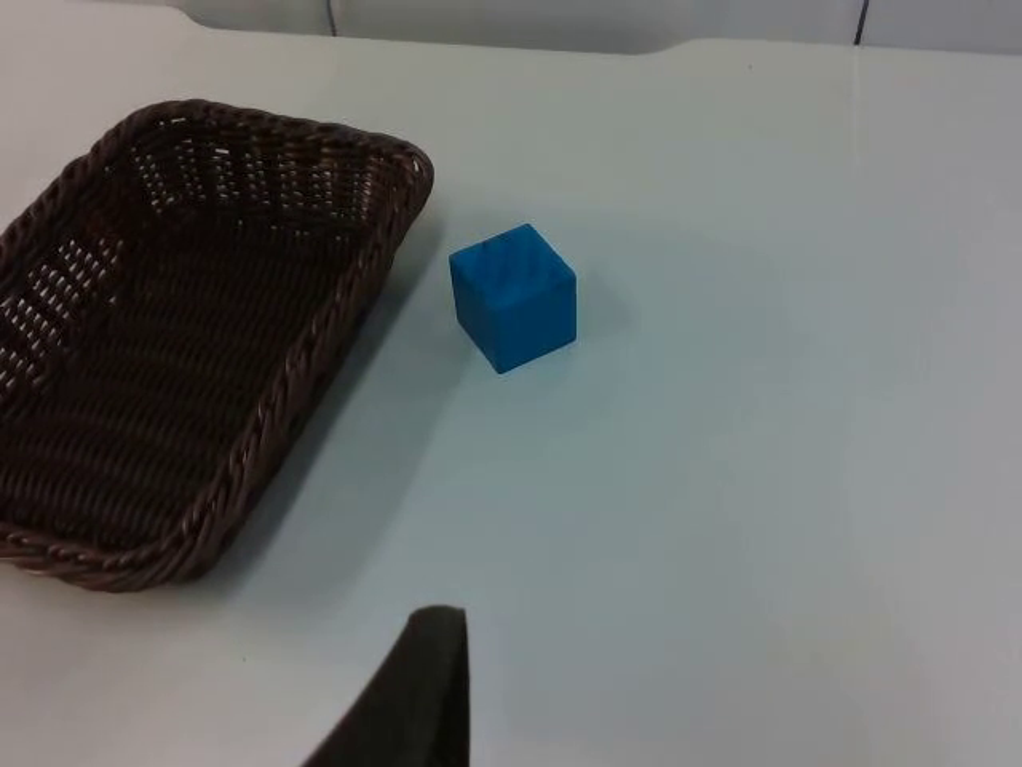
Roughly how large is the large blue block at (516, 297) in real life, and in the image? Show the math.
Physical span ≈ 6.6 cm
Edges: (490, 239), (542, 354)
Span in the image = sqrt((542 - 490)^2 + (354 - 239)^2) = 126 px
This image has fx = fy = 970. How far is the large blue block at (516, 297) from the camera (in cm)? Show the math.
Distance = focal length * physical span / span in the image = 970 * 6.6 / 126 = 50.8 cm
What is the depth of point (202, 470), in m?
0.462
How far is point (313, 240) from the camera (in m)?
0.568
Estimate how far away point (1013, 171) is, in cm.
60.1
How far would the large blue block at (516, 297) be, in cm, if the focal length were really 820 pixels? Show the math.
Distance = focal length * physical span / span in the image = 820 * 6.6 / 126 = 43.0 cm
